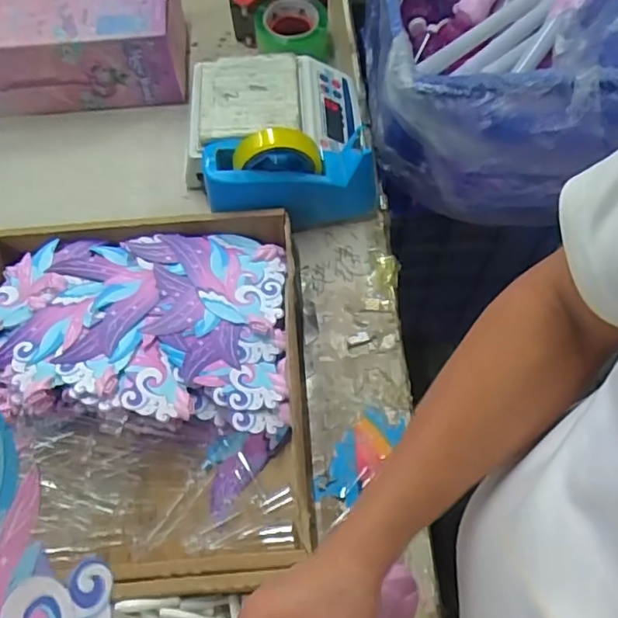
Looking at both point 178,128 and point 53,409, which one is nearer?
point 53,409

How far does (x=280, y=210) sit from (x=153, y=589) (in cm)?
40.1

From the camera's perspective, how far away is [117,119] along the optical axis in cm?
80.4

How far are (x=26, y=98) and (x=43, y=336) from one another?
411 mm

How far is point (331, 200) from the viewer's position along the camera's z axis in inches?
26.71

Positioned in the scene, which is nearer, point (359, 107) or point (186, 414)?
point (186, 414)

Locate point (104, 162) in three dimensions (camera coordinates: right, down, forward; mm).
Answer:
(-281, -201, 773)

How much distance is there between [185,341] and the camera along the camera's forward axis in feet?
1.88

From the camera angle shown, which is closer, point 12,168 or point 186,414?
point 186,414

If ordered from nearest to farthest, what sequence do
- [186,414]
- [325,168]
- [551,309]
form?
[551,309] < [186,414] < [325,168]

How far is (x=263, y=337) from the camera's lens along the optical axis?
0.59m

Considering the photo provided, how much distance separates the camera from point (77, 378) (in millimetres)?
534

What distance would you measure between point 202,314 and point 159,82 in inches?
15.29

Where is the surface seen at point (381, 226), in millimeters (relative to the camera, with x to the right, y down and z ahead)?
(90, -103, 698)

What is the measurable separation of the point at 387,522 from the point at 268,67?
0.60m

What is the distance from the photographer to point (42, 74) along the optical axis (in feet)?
2.48

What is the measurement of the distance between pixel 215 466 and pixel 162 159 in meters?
0.45

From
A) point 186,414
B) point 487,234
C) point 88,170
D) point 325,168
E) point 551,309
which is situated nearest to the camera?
point 551,309

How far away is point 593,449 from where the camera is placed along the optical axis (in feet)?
0.93

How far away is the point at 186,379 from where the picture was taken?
55.2 centimetres

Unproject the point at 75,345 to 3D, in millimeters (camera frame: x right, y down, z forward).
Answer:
(-231, 36, 556)

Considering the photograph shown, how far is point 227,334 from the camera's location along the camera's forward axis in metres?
0.59

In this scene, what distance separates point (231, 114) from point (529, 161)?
1.318 ft
